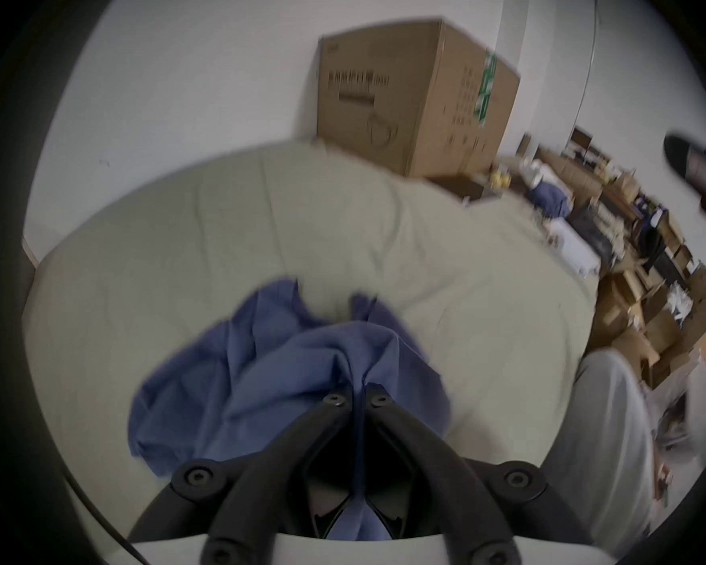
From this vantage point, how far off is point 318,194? Roughly 49.0 centimetres.
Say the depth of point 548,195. Roughly 62.2 centimetres.
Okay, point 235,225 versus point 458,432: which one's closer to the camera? Point 458,432.
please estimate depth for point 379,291 Roughly 31.4 centimetres.
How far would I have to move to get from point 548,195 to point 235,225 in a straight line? Roughly 103.6 centimetres.
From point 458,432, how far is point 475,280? Roughly 24.7 centimetres.
